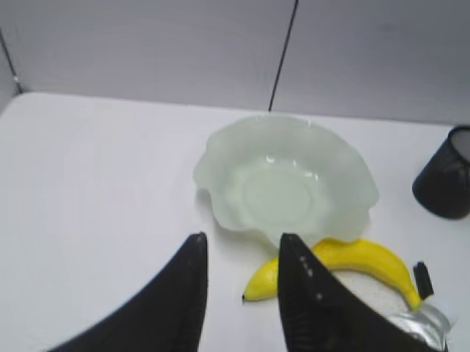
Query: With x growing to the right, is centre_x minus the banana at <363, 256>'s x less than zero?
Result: Yes
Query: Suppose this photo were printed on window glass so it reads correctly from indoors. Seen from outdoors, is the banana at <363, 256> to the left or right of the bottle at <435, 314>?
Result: Right
